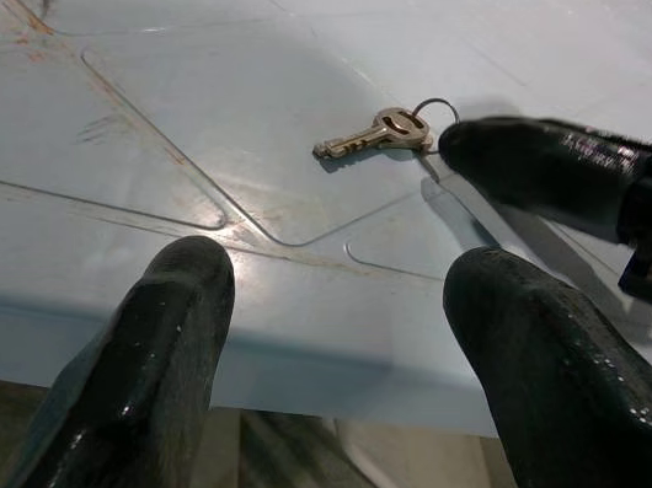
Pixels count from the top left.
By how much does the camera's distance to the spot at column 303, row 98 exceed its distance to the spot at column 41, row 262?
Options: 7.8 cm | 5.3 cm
7.8 cm
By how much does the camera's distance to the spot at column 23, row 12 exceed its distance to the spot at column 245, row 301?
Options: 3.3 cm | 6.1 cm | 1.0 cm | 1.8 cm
3.3 cm
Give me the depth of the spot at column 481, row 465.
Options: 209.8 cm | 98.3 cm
98.3 cm
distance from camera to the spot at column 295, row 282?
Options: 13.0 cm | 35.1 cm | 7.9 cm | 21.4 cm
13.0 cm
